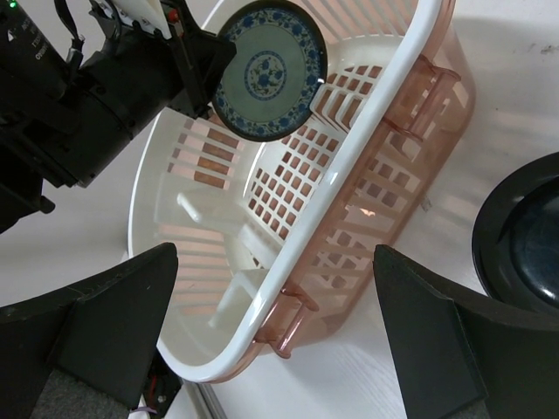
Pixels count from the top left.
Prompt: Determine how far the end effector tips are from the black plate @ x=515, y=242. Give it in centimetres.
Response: approximately 23.0 centimeters

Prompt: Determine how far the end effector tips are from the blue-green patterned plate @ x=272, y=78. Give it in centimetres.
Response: approximately 28.7 centimeters

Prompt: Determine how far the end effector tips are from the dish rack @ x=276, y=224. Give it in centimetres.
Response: approximately 32.3 centimeters

